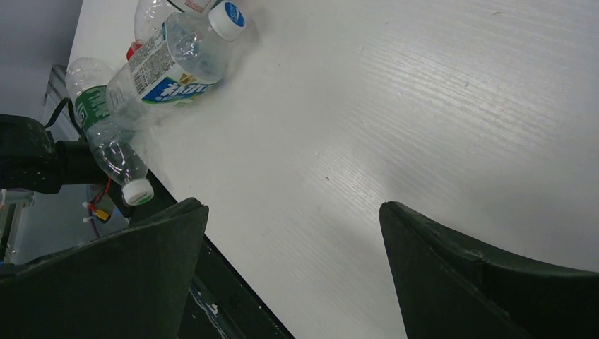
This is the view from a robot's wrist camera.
How big is the gap between the gripper tips and the label located at x=90, y=102?
(A) 375mm
(B) 200mm
A
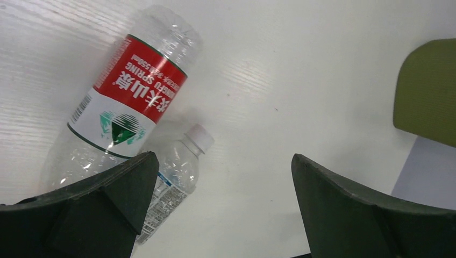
How big is the gap between the gripper tips and the label located at x=118, y=114?
(A) 97mm
(B) 173mm
A
